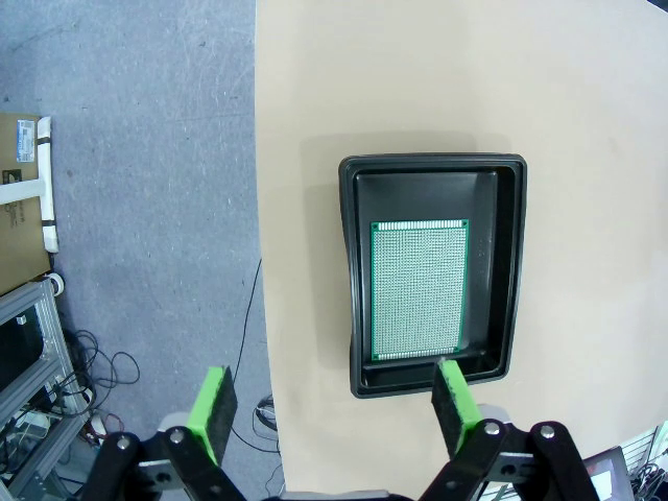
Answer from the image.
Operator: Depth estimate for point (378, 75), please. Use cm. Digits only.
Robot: 25.3
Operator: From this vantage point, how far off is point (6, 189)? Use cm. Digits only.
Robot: 89.4
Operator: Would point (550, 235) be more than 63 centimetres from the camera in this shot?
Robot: no
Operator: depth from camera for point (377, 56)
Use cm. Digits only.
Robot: 25.0
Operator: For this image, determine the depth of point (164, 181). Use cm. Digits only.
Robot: 114.2
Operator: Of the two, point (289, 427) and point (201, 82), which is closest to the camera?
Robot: point (289, 427)
